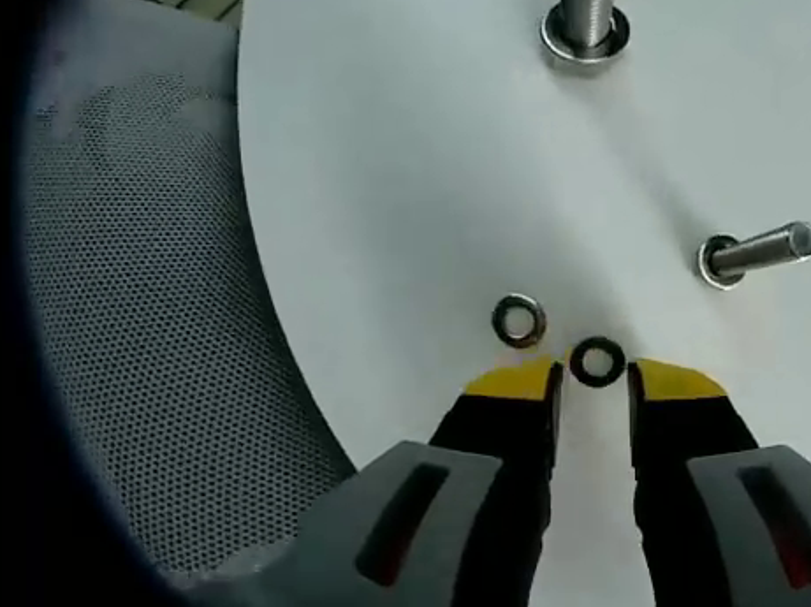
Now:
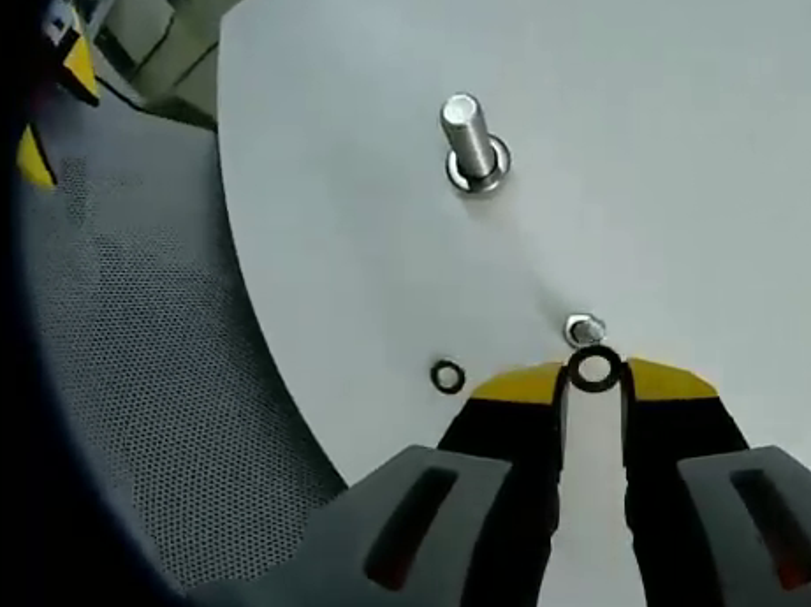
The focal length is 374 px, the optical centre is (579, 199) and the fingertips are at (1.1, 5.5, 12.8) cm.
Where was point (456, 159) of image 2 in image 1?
[558, 19]
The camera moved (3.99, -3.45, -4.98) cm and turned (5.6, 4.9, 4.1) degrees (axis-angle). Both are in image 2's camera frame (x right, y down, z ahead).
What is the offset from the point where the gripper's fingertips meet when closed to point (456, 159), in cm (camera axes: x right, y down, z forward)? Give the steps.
Match in image 1: (558, 19)
Lens distortion: too large to triangulate
Depth ≈ 19.7 cm
Right of the camera ≈ -6.8 cm
Down from the camera ≈ -2.2 cm
Offset = (right, down, depth) - fingertips = (-6.8, -2.2, 19.7) - (1.1, 5.5, 12.8) = (-7.9, -7.7, 6.9) cm
If I closed now, would that point be between the fingertips? no
